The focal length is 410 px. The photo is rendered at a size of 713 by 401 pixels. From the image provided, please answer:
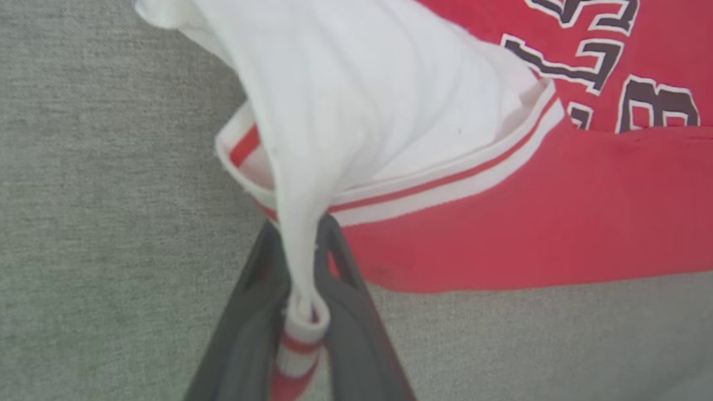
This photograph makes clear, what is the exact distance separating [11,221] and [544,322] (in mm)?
227

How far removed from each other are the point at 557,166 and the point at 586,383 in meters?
0.13

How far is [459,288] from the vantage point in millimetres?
182

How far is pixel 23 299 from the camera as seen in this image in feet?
0.37

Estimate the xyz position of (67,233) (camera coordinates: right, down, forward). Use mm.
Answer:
(-90, 10, 118)

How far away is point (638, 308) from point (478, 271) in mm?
132

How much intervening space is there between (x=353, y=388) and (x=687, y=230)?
251 mm

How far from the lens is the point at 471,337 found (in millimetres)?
190

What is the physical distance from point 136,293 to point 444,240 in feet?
0.37

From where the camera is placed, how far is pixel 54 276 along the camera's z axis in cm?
11.7

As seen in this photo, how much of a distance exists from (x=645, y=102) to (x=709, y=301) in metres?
0.15

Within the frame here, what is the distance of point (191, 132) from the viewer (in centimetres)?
13.3

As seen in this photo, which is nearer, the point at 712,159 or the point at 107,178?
the point at 107,178

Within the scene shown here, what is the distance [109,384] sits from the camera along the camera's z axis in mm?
126

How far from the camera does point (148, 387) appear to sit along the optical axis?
131 millimetres

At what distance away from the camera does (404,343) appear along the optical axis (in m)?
0.17

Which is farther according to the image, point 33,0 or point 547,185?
point 547,185

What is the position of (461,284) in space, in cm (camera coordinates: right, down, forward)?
(4.4, 3.5, 17.8)

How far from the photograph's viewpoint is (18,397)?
0.375 feet

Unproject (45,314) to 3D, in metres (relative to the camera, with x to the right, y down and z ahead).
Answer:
(-0.096, 0.036, 0.116)

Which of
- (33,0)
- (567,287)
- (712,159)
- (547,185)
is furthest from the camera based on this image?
(712,159)

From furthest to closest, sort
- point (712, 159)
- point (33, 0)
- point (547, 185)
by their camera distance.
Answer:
1. point (712, 159)
2. point (547, 185)
3. point (33, 0)

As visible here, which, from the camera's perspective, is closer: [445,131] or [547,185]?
[445,131]
